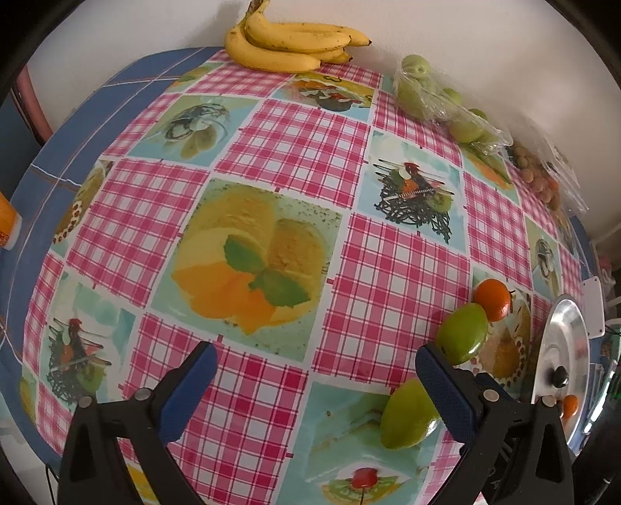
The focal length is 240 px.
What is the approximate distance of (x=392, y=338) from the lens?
158 millimetres

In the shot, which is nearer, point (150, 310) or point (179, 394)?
point (179, 394)

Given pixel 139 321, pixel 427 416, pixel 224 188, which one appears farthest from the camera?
pixel 224 188

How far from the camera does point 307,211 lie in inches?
6.97

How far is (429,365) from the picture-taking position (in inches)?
3.60

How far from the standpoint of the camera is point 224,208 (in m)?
0.168

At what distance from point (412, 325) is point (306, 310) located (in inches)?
3.13

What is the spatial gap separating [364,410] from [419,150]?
0.848 feet

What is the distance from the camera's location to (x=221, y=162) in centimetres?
18.0

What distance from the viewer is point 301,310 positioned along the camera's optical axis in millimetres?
154

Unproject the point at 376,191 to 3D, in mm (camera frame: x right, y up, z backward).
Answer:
(54, 72, -195)

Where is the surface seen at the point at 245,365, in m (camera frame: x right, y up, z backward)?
(-0.043, -0.058, -0.138)

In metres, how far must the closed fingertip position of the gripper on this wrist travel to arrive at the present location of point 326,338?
0.023

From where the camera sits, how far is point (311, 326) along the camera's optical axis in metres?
0.152

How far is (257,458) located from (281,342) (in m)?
0.083

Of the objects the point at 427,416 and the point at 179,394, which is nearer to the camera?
the point at 179,394

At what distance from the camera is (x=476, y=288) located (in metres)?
0.182

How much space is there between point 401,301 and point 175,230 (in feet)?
0.581

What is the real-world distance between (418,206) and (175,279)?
21.0 centimetres

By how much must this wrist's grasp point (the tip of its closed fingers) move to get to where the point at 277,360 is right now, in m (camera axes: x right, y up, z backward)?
(-0.023, -0.020, -0.011)

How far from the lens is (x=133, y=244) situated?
0.148 metres

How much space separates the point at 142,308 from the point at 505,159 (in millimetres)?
528

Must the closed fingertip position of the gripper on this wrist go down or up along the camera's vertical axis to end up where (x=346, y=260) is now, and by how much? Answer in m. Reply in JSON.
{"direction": "up", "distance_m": 0.044}

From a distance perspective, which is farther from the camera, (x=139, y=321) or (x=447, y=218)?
(x=447, y=218)

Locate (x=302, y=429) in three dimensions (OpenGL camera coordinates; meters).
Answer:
(-0.008, -0.100, -0.129)

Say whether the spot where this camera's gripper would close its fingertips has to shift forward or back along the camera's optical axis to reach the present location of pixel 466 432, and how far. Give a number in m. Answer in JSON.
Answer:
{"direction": "back", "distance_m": 0.076}

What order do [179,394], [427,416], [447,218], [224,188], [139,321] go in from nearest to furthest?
[179,394] → [427,416] → [139,321] → [224,188] → [447,218]
